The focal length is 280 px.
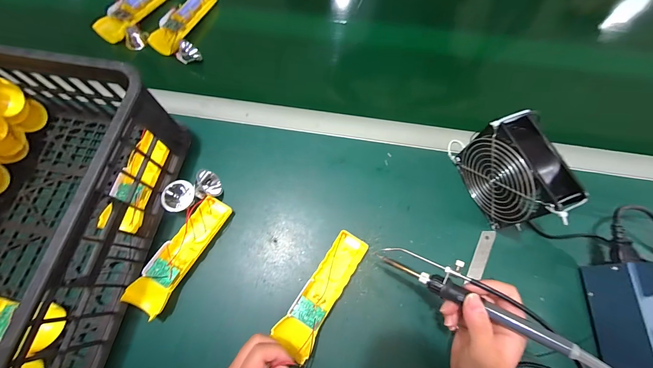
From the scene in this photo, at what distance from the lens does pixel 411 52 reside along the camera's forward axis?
113.5cm

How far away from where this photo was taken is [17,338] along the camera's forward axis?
0.237m

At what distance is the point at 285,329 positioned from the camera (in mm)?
337

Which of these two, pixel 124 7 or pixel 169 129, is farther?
pixel 124 7

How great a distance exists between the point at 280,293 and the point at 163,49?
46.8cm

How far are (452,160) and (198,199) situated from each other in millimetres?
385

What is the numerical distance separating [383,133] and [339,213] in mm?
160

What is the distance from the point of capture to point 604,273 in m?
0.343

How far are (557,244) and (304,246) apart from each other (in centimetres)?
36.5

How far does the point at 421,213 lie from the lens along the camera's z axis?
1.342 feet

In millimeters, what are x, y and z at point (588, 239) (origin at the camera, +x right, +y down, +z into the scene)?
(375, 79, 400)

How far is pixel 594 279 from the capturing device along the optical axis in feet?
1.172

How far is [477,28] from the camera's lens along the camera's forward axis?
3.193 feet

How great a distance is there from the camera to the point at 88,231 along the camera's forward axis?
0.292 meters

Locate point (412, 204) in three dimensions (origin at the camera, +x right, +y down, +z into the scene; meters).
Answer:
(0.127, 0.030, 0.412)

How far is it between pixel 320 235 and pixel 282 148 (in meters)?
0.155

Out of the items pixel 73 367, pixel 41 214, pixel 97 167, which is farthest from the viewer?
pixel 41 214

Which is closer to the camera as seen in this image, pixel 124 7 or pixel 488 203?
pixel 488 203

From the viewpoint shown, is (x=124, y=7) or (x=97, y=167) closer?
(x=97, y=167)

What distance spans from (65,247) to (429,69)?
3.967ft

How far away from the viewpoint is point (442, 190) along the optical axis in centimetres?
42.0

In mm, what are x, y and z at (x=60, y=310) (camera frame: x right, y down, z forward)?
(-324, 154, 341)

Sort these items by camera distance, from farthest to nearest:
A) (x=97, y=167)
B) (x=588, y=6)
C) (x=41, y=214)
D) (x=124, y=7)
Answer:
1. (x=588, y=6)
2. (x=124, y=7)
3. (x=41, y=214)
4. (x=97, y=167)
